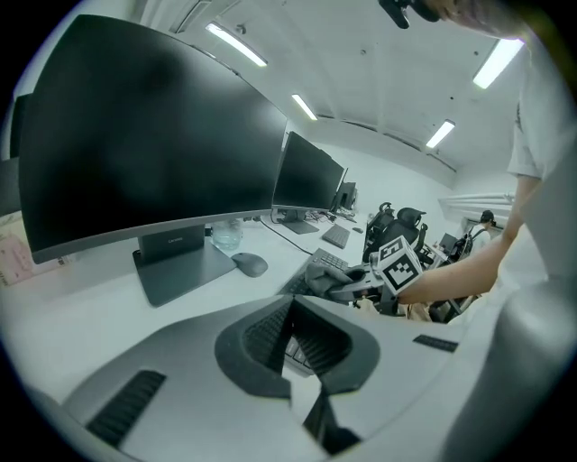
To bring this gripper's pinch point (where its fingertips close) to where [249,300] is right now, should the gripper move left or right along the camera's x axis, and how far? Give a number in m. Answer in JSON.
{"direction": "left", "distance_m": 0.095}

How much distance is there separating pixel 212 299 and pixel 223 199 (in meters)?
0.209

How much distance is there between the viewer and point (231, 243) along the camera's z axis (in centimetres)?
39.4

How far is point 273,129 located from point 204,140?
0.217 metres

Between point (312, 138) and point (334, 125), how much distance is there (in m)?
0.872

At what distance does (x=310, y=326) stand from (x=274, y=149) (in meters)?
0.426

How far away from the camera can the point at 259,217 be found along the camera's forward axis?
607 mm

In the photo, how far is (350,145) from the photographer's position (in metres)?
3.657

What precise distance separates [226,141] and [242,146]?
0.142 feet

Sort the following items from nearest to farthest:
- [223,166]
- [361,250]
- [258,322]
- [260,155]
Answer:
[258,322]
[223,166]
[260,155]
[361,250]

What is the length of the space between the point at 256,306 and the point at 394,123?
4.656m

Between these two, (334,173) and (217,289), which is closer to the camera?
(217,289)

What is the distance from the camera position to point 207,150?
0.208 metres

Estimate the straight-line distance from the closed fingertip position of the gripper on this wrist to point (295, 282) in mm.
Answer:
225

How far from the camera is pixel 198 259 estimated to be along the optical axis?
0.304m

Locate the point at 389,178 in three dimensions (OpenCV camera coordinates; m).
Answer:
(2.877, -1.502, 3.289)

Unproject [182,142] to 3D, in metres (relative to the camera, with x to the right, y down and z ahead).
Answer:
(-0.175, -0.143, 0.163)

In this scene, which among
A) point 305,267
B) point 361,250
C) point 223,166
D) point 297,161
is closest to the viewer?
point 223,166

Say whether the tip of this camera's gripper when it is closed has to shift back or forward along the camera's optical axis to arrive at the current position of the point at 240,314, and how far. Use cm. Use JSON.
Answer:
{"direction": "back", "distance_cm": 3.8}

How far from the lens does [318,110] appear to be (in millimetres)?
3599

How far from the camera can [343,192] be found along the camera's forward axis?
5.507 feet

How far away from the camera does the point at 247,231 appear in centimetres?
55.4

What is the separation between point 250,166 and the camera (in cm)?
31.5

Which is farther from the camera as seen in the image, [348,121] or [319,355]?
[348,121]

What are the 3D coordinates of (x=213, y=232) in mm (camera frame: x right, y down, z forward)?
(-226, 7, 366)

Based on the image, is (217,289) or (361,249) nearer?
(217,289)

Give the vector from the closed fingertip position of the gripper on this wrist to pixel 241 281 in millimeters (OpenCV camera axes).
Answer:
(-125, 70, 191)
